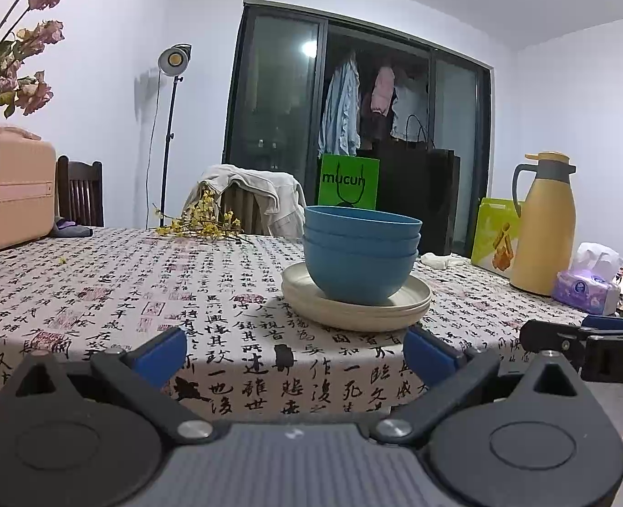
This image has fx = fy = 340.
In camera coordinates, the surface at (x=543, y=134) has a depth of 261 centimetres.
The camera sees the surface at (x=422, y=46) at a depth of 264 centimetres.
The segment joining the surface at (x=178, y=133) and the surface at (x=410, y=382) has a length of 219 centimetres.
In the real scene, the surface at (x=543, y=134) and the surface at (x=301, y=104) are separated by 235 centimetres, point to point.
